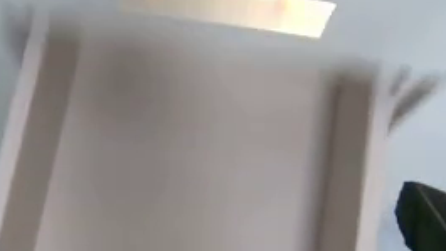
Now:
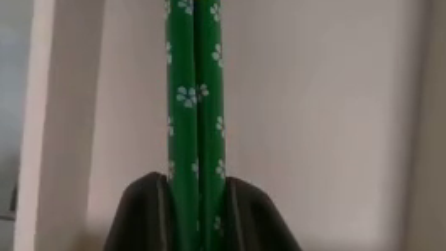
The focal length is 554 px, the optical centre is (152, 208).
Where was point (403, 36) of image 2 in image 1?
[306, 188]
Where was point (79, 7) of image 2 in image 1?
[44, 129]
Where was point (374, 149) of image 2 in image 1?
out of view
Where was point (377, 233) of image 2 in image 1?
out of view
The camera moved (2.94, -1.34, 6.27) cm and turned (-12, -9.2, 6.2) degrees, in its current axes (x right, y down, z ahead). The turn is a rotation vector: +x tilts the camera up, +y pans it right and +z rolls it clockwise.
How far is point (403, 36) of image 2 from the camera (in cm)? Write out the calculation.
Match in image 1: (306, 188)
Lens distortion: small
With the camera's turn undone = (306, 188) rotated by (12, 9.2, -6.2) degrees = (405, 41)
Parallax in y = 41 - 36 = 5 px, too small to triangulate
Estimated depth ≈ 53.7 cm
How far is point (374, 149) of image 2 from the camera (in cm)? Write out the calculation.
Match in image 1: out of view, so can't triangulate
Estimated depth ≈ 54.3 cm
